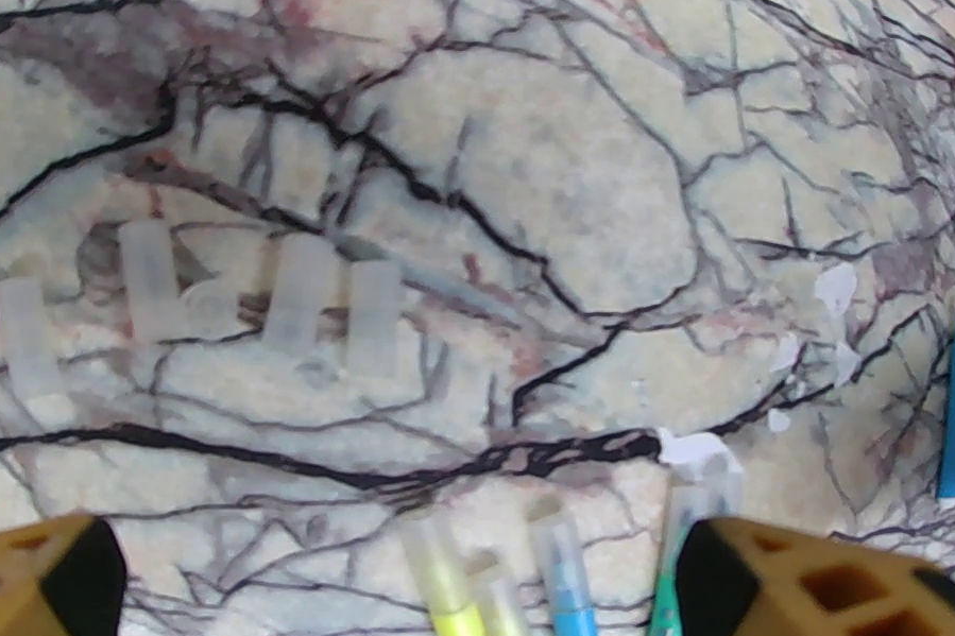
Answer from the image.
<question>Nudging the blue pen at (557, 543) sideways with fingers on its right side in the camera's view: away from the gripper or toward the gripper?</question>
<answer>toward the gripper</answer>
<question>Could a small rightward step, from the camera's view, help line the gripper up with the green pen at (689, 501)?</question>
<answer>yes</answer>
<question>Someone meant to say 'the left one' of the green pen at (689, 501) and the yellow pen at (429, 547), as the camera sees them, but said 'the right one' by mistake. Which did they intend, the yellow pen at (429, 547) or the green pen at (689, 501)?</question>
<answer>the yellow pen</answer>
